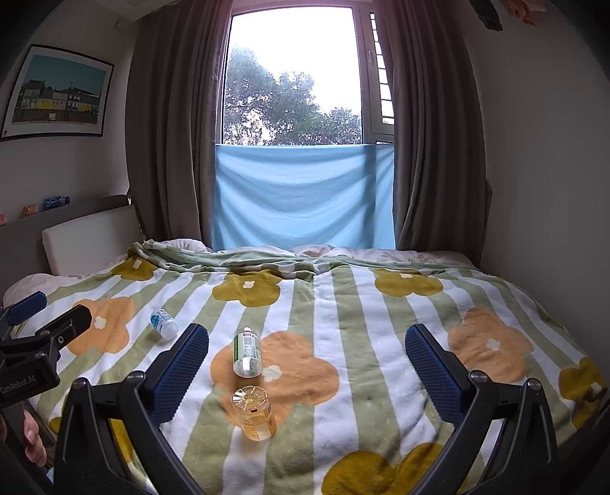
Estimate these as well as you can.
(1) camera to the spot at pixel x=248, y=313 distance pls
In millimeters, please. Answer in a sentence.
Solution: The distance from the camera to the spot at pixel x=248, y=313 is 674 mm.
(2) camera to the spot at pixel x=131, y=204 distance pls
In millimeters, please. Answer in a sentence.
Solution: The distance from the camera to the spot at pixel x=131, y=204 is 1131 mm.
(3) camera to the spot at pixel x=354, y=366 distance pls
In millimeters, please. Answer in a sentence.
Solution: The distance from the camera to the spot at pixel x=354, y=366 is 466 mm.
(4) camera to the spot at pixel x=234, y=259 distance pls
In millimeters, please. Answer in a sentence.
Solution: The distance from the camera to the spot at pixel x=234, y=259 is 965 mm.
(5) camera to the spot at pixel x=345, y=251 distance pls
In millimeters, please. Answer in a sentence.
Solution: The distance from the camera to the spot at pixel x=345, y=251 is 1092 mm.
(6) camera to the spot at pixel x=118, y=263 distance pls
In millimeters, please. Answer in a sentence.
Solution: The distance from the camera to the spot at pixel x=118, y=263 is 830 mm.
(7) What's the camera depth reading for the spot at pixel x=207, y=404, in millimeters? Answer in a sentence.
Solution: The spot at pixel x=207, y=404 sits 355 mm from the camera.
